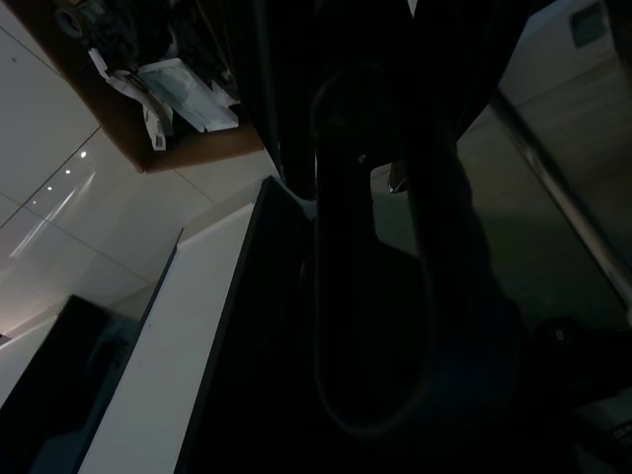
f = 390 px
How far from the camera would you say the spot at (91, 441) is?
Answer: 29.8 inches, roughly.
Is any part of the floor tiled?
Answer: Yes, part of the floor is tiled.
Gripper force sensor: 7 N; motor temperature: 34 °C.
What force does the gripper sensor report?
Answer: The gripper force sensor reports 7 N.
closest to cam between the open cardboard box at (189, 148) and the pale tiled floor at (59, 189)?
Answer: The open cardboard box, by the look of it.
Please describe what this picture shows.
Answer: The picture shows a dim, tilted view past a large dark object in the foreground, with a pale tiled floor, an open brown box holding assorted items, and long white surfaces with dark edges.
Compare the spot at (189, 97) with the spot at (269, 211): which one is closer to the camera?
Answer: I'd say the spot at (189, 97).
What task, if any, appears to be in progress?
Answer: No clear task is evident.
